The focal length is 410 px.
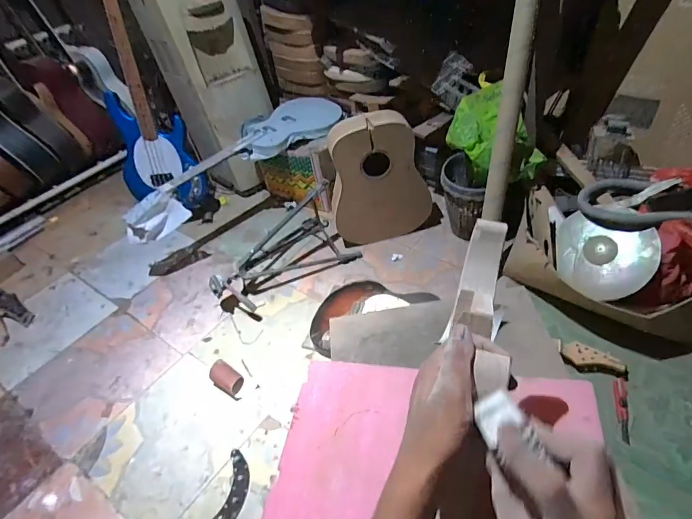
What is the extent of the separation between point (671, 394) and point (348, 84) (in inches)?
61.82

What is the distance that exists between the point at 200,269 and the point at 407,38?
1195 mm

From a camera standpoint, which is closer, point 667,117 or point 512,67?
point 512,67

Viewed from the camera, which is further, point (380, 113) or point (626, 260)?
point (380, 113)

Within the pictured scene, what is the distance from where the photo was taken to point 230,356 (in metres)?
1.367

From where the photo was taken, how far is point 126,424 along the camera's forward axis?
127.6 cm

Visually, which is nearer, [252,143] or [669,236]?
[669,236]

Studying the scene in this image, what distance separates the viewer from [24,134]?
78.47 inches

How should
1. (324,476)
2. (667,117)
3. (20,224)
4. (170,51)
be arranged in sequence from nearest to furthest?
(324,476) → (667,117) → (170,51) → (20,224)

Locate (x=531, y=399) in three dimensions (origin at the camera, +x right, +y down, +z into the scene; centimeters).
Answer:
(32.5, 24.5, 68.0)

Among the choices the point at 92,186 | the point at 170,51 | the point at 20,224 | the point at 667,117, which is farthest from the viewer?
the point at 92,186

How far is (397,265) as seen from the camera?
5.010ft

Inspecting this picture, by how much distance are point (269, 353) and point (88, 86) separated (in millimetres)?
1663

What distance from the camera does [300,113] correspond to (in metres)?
1.708

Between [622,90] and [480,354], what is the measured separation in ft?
4.896

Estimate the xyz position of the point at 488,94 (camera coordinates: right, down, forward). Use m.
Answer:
(0.480, -0.549, 1.314)

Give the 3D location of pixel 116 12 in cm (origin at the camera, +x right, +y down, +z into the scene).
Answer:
(-79.2, -86.1, 149.9)

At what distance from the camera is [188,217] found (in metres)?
1.550

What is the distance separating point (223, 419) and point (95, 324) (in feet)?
2.295

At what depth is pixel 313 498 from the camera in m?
0.676

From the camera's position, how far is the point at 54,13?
196.9 centimetres

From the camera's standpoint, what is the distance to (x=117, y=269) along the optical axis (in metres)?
1.742

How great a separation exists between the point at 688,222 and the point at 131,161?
1980 mm
